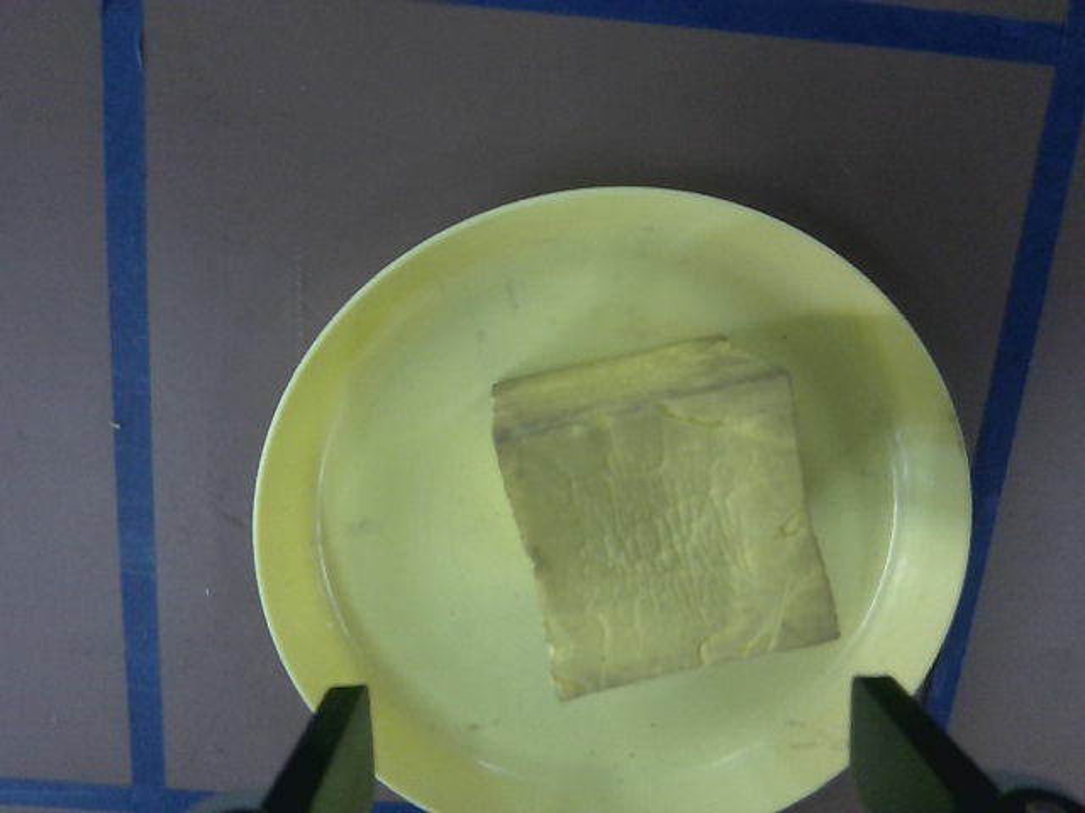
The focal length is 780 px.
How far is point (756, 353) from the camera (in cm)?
20.5
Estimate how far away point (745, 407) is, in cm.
15.1
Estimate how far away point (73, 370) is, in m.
0.21
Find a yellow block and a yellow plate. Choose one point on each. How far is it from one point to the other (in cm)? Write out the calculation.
Yellow block: pixel (670, 534), depth ≈ 15.6 cm
Yellow plate: pixel (392, 510), depth ≈ 21.4 cm
Difference across the image ≈ 6.7 cm
Depth difference = 21.4 − 15.6 = 5.8 cm
Distance = √(difference across the image² + depth difference²) = √(6.7² + 5.8²) = 8.9 cm
